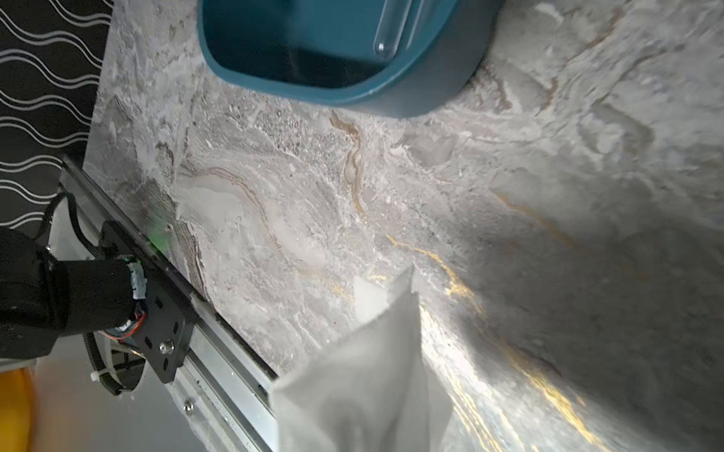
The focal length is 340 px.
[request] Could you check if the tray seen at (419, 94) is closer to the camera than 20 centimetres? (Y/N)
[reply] Y
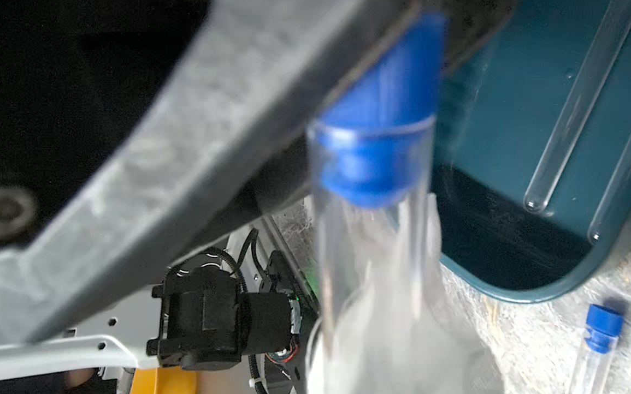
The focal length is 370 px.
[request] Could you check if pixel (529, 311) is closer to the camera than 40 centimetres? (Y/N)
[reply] Y
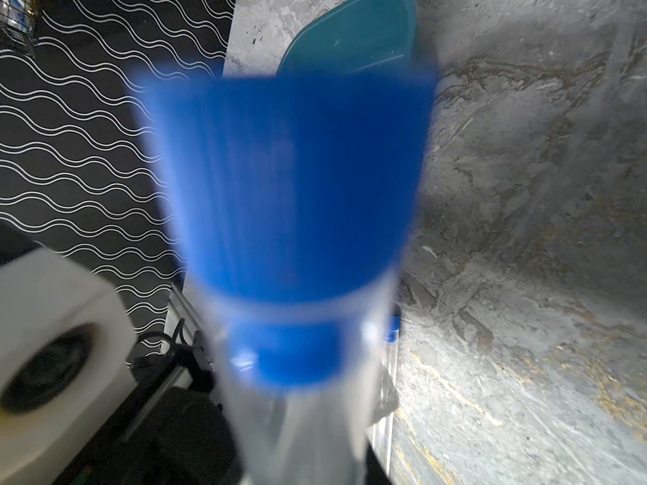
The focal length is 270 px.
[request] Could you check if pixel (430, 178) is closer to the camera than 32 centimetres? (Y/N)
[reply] Y
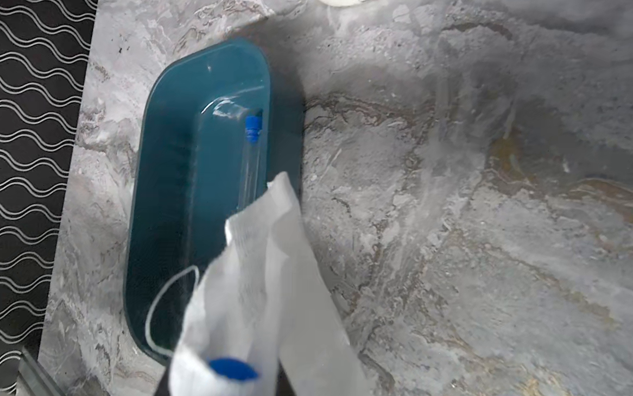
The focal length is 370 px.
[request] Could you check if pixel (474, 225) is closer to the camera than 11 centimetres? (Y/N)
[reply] N
